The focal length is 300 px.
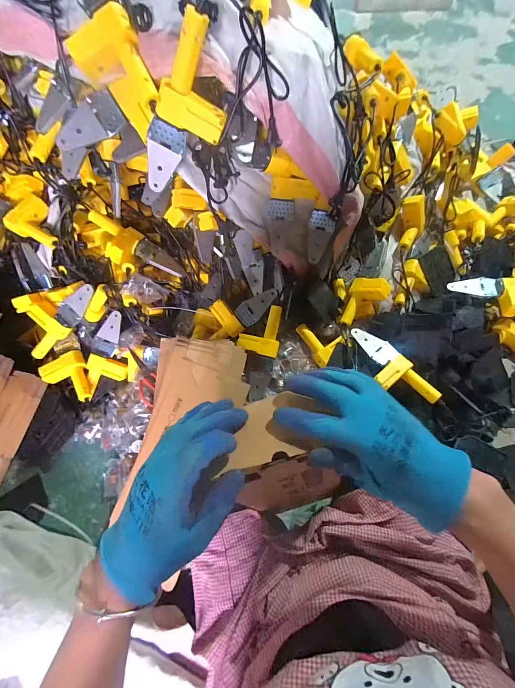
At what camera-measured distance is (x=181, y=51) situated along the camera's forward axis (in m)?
0.461

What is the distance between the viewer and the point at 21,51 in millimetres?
589

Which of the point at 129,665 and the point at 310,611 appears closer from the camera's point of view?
the point at 310,611

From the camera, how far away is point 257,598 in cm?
41.2

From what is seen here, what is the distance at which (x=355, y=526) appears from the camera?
1.402ft

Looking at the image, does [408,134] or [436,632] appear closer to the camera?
[436,632]

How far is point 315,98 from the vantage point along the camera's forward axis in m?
0.583

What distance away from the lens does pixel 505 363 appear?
2.917 ft

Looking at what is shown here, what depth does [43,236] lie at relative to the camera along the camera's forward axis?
0.848 meters

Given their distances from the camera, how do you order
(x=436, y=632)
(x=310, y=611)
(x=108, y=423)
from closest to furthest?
1. (x=436, y=632)
2. (x=310, y=611)
3. (x=108, y=423)

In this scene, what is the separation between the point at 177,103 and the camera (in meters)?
0.505

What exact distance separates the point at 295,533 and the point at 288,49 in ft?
2.656

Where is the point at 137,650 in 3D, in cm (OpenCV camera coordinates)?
(-24.3, 62.1, 61.8)

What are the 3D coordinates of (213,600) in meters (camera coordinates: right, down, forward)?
(-0.061, 0.359, 0.426)

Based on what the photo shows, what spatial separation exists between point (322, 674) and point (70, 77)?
94.7 centimetres

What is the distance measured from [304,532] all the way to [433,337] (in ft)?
2.182

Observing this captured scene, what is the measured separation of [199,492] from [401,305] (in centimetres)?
82.4

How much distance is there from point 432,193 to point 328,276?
1.621 feet

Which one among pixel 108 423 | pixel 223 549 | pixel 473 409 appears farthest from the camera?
pixel 108 423

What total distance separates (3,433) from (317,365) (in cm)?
88.3

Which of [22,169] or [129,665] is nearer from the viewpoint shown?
[129,665]

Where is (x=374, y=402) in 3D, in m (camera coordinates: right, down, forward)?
(0.101, 0.050, 0.262)

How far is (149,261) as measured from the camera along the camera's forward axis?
84.1 cm
